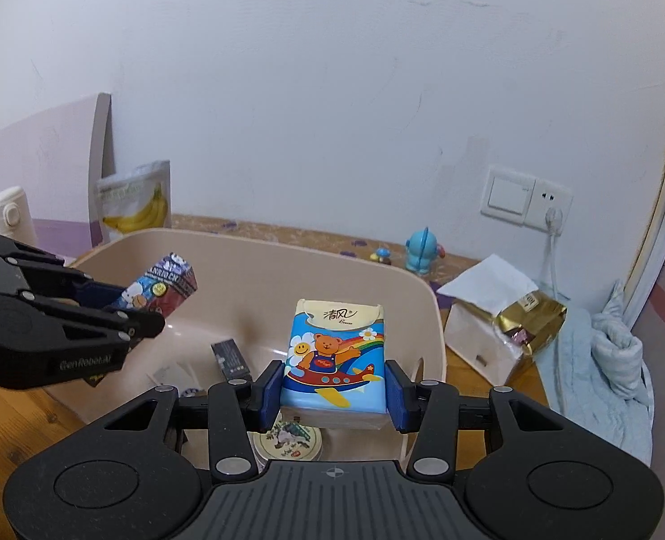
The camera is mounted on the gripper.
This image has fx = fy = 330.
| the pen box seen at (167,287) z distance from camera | 8.2 inches. |
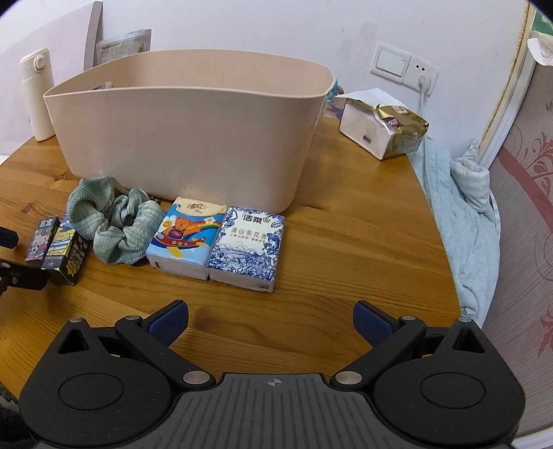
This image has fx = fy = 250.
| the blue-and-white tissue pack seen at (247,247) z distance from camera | 7.3 inches. |
